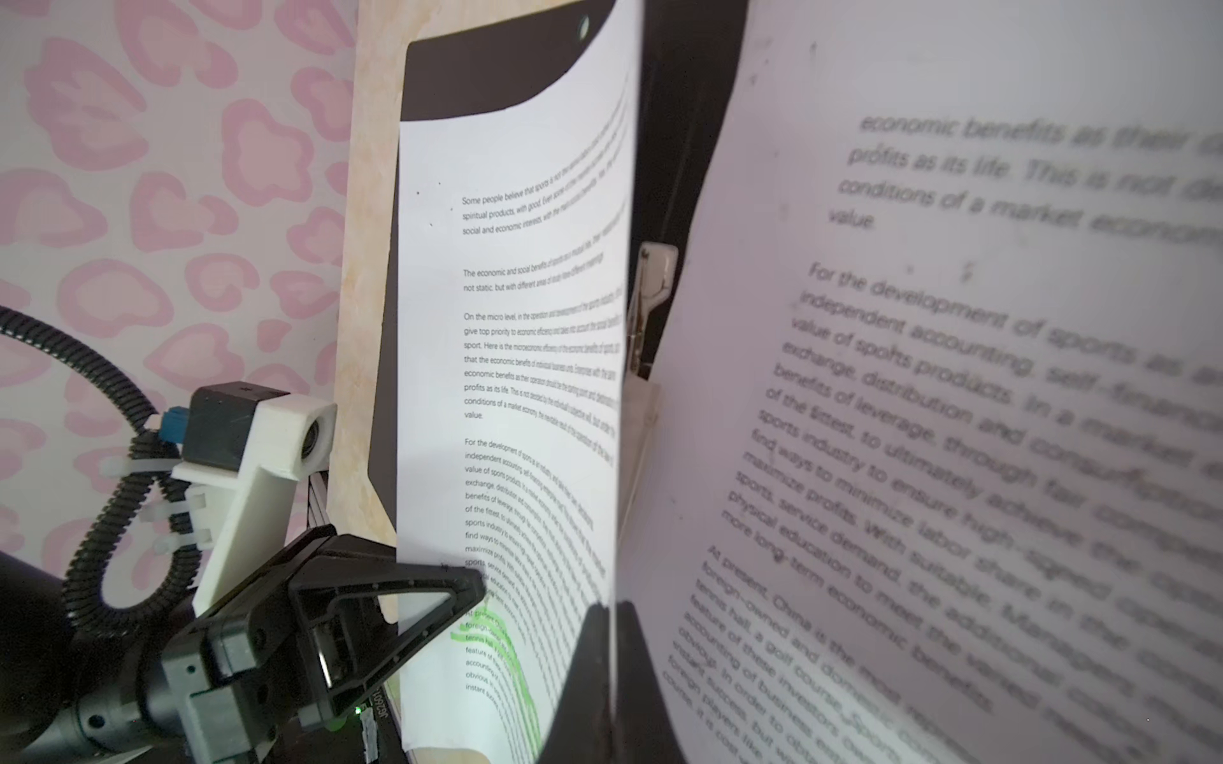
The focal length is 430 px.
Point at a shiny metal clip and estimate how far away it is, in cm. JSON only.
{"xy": [651, 304], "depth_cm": 12.6}
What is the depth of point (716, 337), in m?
0.115
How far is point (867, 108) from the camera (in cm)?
8.9
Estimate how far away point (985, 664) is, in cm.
7.8
